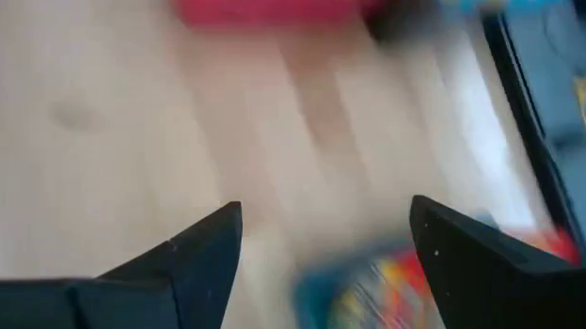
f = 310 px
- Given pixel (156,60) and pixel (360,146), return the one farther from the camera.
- That would be pixel (360,146).
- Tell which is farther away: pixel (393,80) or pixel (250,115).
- Pixel (393,80) sits farther back.
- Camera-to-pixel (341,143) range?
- Roughly 28.1 cm from the viewpoint.
